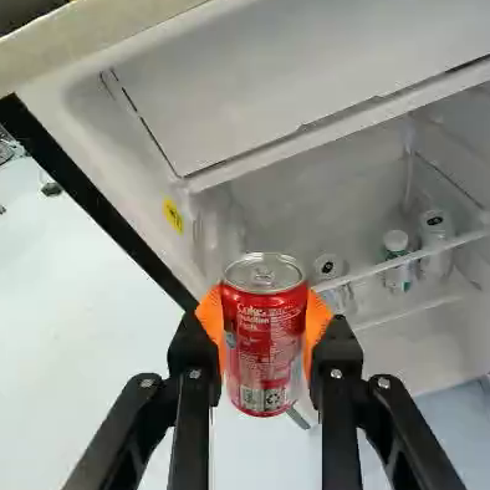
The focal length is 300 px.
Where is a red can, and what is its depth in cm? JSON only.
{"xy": [265, 346], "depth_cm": 17.9}
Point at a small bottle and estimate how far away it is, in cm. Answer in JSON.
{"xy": [396, 263], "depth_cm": 46.0}
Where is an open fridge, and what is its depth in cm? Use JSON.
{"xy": [356, 153], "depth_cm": 61.5}
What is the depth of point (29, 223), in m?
2.041
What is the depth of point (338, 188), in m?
0.666
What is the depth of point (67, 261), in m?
1.539
